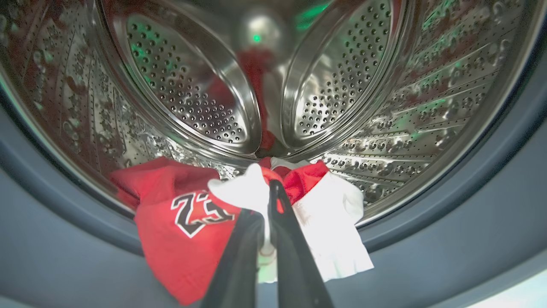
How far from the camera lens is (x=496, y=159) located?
0.13 metres

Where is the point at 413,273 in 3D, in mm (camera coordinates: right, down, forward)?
(99, 86, 141)

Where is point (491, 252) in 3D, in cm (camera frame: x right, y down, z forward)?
(12.6, 5.8, 11.2)

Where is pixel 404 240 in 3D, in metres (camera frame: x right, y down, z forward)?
(0.103, 0.070, 0.159)

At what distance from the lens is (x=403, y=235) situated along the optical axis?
16.4cm

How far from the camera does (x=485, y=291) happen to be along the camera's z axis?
107mm

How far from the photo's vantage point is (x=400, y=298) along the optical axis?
5.37 inches

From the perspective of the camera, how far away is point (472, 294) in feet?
0.37

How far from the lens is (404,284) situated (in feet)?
0.46

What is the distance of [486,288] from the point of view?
10.7 centimetres

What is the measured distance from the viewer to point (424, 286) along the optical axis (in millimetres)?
132

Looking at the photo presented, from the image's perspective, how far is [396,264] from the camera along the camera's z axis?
0.15 metres

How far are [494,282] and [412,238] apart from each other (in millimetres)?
53
